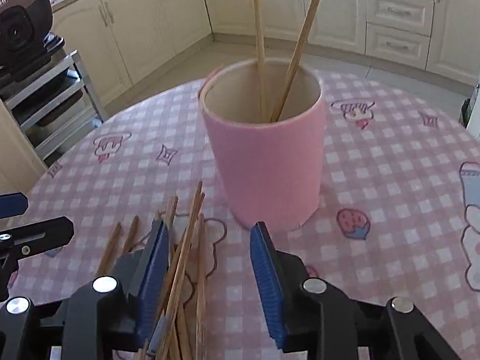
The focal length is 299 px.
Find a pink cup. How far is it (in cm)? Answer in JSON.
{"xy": [266, 155], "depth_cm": 16.5}
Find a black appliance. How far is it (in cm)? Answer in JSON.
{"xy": [11, 19], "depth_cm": 62.0}
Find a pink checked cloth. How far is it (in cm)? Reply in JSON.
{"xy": [425, 178], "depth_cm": 21.8}
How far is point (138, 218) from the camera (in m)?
0.261
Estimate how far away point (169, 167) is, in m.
0.302
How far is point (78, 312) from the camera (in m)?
0.061
